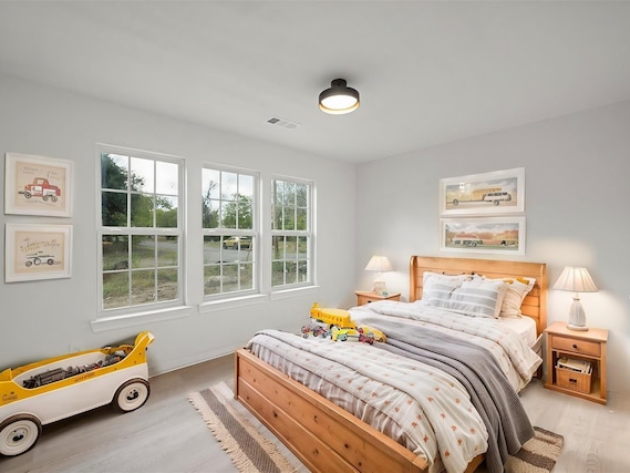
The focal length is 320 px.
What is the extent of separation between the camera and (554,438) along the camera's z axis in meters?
2.17

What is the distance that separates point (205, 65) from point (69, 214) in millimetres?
1675

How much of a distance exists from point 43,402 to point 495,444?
9.47 ft

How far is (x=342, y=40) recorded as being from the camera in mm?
1936

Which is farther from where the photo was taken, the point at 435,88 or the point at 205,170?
the point at 205,170

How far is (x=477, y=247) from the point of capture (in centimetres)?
369

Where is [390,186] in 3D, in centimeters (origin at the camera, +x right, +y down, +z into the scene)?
(110, -73, 461)

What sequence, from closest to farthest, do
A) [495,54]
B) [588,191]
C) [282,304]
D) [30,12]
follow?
[30,12] → [495,54] → [588,191] → [282,304]

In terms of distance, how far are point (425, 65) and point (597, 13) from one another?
35.8 inches

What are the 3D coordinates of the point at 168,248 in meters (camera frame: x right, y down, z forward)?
(-1.54, 0.13, 3.31)

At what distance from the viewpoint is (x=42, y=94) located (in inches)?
99.0

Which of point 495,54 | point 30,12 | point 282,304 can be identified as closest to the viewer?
point 30,12

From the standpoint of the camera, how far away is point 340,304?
195 inches

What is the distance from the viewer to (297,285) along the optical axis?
176 inches

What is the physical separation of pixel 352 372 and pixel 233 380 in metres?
1.59

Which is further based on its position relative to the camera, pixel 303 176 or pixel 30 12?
pixel 303 176

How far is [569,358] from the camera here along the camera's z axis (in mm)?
2961

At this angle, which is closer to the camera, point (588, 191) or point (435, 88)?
point (435, 88)

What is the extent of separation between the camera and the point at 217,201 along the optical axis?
3.68 m

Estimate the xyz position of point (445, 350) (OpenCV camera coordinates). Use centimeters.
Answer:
(91, 79, 219)

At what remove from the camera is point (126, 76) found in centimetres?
240

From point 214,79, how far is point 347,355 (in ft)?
7.47

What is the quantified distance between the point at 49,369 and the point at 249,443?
1681 millimetres
